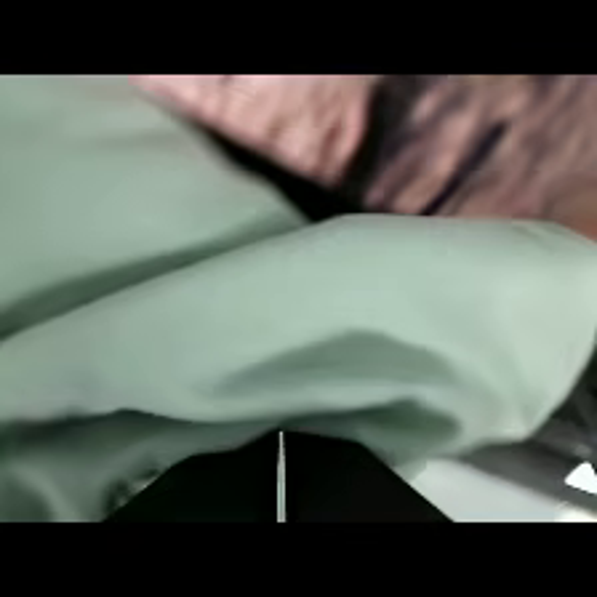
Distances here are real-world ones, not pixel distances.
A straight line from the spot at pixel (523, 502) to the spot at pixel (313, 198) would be 16.9 cm long.
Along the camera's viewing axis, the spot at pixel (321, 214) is 19.7 cm out.
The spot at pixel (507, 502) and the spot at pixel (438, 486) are 3.2 cm apart.
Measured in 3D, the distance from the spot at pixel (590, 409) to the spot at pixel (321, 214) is 13.1 cm.
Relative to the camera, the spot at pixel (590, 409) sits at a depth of 24.0 cm.
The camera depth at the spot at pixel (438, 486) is 26.7 cm.
